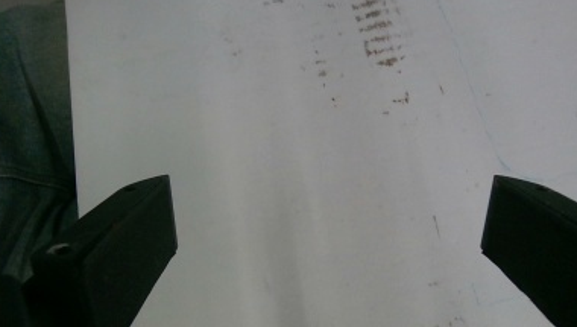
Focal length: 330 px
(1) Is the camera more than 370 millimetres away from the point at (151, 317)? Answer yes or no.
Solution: No
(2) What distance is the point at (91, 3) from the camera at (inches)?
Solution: The camera is 10.2 inches from the point at (91, 3).
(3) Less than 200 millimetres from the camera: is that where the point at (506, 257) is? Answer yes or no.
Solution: Yes
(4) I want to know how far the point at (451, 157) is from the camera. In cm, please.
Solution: About 24.3 centimetres.
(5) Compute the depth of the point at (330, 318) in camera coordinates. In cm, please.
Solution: I'd estimate 21.1 centimetres.
